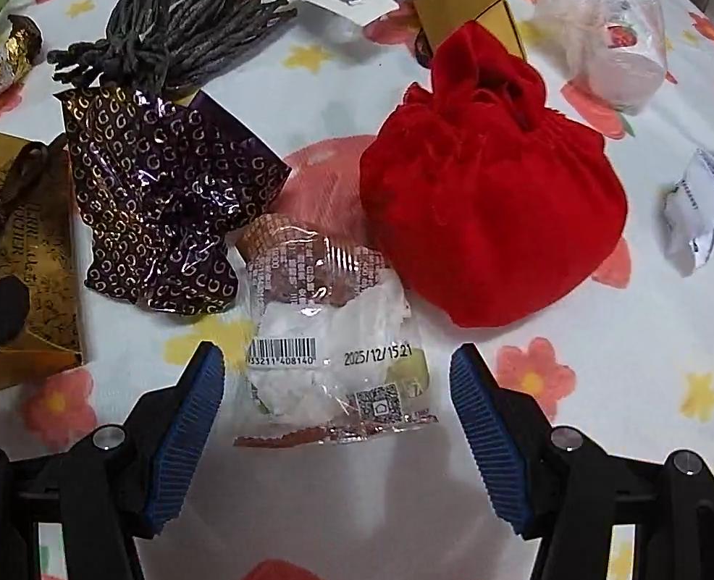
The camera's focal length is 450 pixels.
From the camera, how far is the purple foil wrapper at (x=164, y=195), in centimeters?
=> 12.1 cm or so.
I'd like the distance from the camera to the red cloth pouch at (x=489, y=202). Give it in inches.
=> That's 4.2 in.
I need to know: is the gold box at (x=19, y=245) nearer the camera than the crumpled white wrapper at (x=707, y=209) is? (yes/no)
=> yes
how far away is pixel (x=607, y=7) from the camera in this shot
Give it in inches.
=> Somewhere near 7.2 in.
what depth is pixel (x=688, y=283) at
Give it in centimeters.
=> Somewhere near 17.3 cm.
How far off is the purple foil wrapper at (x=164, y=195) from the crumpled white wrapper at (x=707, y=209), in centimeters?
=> Around 22.1 cm.
